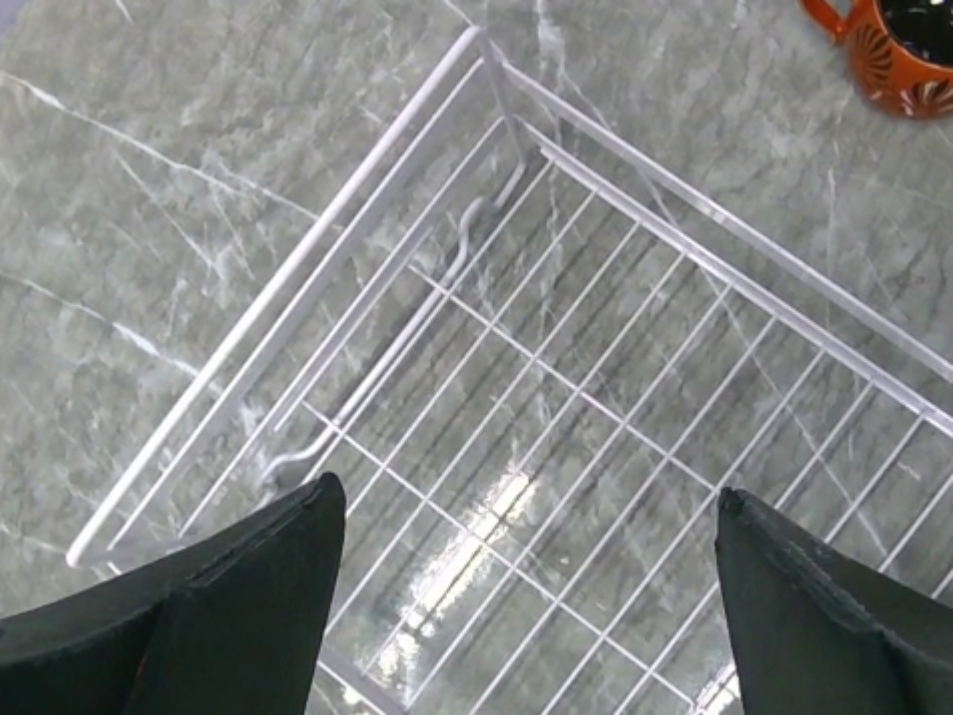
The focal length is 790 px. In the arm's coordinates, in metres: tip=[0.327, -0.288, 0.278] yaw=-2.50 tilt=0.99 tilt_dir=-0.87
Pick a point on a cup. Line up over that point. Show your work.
Cup: at (933, 29)
Going straight down, the gripper lands at: (595, 499)
Error right in the image ≈ 0.173 m
Error up in the image ≈ 0.240 m
Image right, in the arm's axes = (cos(yaw), sin(yaw)) = (cos(-2.50), sin(-2.50)) = (-0.801, -0.598)
Image up, in the arm's axes = (-sin(yaw), cos(yaw)) = (0.598, -0.801)
Move = error right × image right + error up × image up = 0.173 × (-0.801, -0.598) + 0.240 × (0.598, -0.801) = (0.005, -0.296) m
Target = tip + move = (0.327, -0.288) + (0.005, -0.296) = (0.332, -0.584) m
Distance to move = √(0.005² + (-0.296)²) = 0.296 m
Lined up before moving (within 0.02 m)? 0.296 ≥ 0.02, so no
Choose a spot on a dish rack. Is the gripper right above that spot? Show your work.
Dish rack: at (529, 343)
Going straight down, the gripper lands at: (595, 499)
Error right in the image ≈ -0.035 m
Error up in the image ≈ 0.081 m
Image right, in the arm's axes = (cos(yaw), sin(yaw)) = (cos(-2.50), sin(-2.50)) = (-0.801, -0.598)
Image up, in the arm's axes = (-sin(yaw), cos(yaw)) = (0.598, -0.801)
Move = error right × image right + error up × image up = -0.035 × (-0.801, -0.598) + 0.081 × (0.598, -0.801) = (0.076, -0.044) m
Target = tip + move = (0.327, -0.288) + (0.076, -0.044) = (0.403, -0.332) m
Distance to move = √(0.076² + (-0.044)²) = 0.088 m
Lined up (within 0.02 m)? 0.088 ≥ 0.02, so no
